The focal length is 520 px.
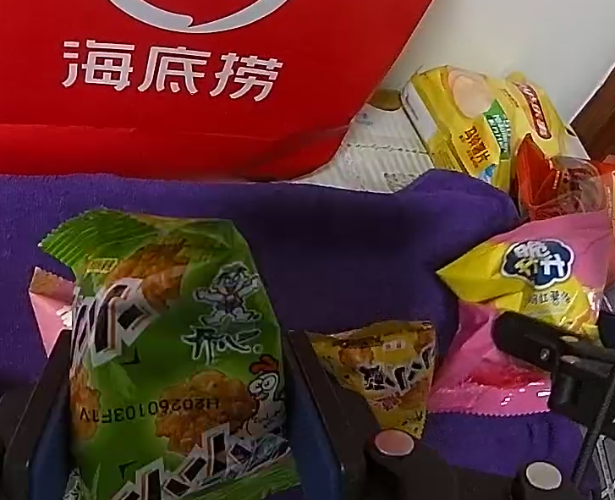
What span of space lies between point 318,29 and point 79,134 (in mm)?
122

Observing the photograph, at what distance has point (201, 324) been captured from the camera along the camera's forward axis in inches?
3.77

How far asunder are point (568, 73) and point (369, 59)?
41.8 cm

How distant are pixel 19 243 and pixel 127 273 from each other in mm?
153

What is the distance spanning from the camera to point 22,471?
0.211 feet

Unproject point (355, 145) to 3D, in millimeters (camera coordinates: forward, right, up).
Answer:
(370, 36, 74)

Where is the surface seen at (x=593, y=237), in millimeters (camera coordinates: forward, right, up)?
(241, 150, 4)

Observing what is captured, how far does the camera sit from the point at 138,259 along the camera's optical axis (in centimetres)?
9.5

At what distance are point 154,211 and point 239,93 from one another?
0.226ft

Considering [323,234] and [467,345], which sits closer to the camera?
[467,345]

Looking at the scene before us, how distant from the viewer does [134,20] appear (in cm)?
17.8

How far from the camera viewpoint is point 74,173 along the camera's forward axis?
0.240m

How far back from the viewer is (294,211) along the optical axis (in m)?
0.274

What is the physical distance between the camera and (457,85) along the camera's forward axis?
1.216 ft

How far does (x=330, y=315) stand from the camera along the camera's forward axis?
0.916ft

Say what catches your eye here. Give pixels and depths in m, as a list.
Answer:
- yellow packet [387, 370]: 0.229 m
- green snack packet [171, 378]: 0.090 m

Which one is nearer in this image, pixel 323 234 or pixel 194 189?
pixel 194 189

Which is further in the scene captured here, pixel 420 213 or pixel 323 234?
pixel 420 213
